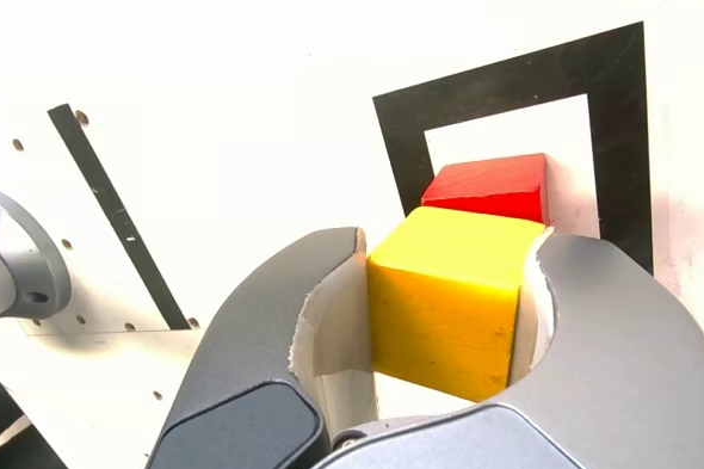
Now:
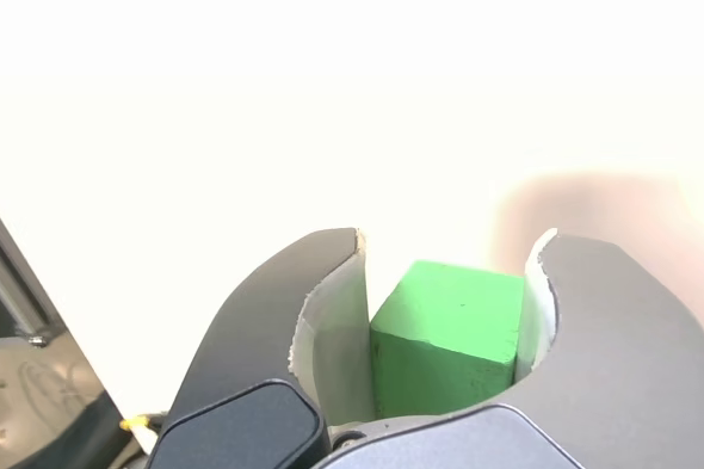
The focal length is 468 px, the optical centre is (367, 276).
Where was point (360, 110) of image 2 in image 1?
out of view
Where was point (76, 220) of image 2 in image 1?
out of view
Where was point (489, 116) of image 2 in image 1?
out of view
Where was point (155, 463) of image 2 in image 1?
on the gripper
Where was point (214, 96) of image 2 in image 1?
out of view
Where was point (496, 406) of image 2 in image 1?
on the gripper
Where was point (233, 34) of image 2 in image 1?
out of view
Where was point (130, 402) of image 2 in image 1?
out of view
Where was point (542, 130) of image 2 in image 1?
out of view
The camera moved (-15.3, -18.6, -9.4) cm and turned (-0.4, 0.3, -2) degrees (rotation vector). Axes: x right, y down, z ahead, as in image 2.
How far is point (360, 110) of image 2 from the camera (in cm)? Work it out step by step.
Match in image 1: out of view, so can't triangulate
Estimated depth ≈ 23.8 cm
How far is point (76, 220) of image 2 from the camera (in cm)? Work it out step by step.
Match in image 1: out of view, so can't triangulate
Estimated depth ≈ 36.6 cm
